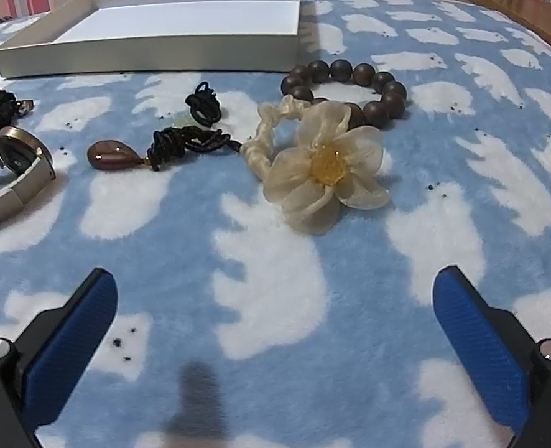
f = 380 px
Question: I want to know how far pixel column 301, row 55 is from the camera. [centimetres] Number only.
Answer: 33.2

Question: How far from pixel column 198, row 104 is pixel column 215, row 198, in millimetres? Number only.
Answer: 80

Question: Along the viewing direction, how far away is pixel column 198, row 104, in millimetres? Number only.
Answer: 244

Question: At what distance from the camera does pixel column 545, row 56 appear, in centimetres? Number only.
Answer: 35.0

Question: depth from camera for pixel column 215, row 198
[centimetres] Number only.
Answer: 20.2

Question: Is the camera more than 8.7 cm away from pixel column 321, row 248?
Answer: yes

